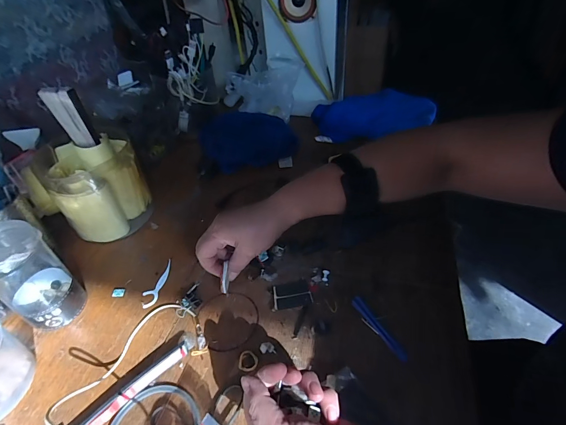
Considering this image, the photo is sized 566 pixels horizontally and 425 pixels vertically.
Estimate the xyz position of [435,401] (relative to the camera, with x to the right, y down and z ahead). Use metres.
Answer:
(0.141, 0.175, 0.302)

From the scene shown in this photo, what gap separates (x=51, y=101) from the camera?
1.257 feet

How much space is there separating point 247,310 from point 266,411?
0.163m

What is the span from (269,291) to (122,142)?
1.051 ft

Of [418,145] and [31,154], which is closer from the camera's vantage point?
[418,145]

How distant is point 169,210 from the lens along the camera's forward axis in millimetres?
526

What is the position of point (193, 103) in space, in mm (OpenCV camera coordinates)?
(-171, -209, 626)

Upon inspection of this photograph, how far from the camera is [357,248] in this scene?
16.90 inches

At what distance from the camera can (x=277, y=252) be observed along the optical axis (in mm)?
443

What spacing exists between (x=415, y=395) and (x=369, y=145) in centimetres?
25.6

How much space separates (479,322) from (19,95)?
1366 mm

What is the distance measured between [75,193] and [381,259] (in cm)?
40.4

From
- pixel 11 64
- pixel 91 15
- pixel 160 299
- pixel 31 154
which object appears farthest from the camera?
pixel 91 15

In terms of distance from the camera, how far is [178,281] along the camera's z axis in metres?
0.426

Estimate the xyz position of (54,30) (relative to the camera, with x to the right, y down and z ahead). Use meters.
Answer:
(-0.420, -0.333, 0.599)

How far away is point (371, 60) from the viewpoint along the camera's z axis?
173.4cm

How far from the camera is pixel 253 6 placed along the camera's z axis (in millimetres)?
701

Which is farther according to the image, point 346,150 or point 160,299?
point 346,150

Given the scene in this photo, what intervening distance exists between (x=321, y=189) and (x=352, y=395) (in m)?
0.207

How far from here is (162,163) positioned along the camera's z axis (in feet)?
2.038

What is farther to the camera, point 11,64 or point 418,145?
point 11,64

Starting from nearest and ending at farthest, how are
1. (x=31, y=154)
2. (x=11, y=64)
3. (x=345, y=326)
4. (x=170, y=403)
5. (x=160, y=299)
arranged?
(x=170, y=403) < (x=345, y=326) < (x=160, y=299) < (x=31, y=154) < (x=11, y=64)

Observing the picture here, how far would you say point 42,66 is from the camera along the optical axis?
22.93 inches
